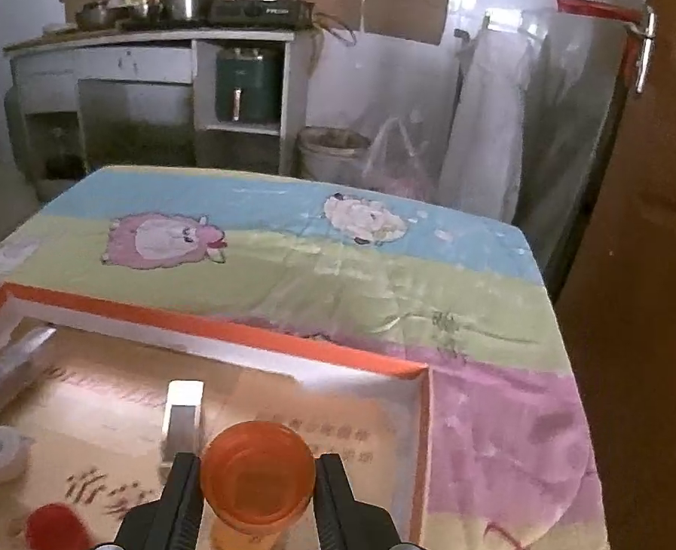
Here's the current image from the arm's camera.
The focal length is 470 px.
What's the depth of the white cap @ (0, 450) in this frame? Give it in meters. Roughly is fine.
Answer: 0.18 meters
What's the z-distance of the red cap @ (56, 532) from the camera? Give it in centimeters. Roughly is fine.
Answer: 16 centimeters
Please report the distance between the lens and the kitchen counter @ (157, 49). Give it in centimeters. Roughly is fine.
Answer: 140 centimeters
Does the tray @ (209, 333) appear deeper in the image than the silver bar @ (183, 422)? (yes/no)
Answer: yes
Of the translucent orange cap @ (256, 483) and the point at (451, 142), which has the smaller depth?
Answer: the translucent orange cap @ (256, 483)
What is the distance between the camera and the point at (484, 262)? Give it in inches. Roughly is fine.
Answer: 18 inches
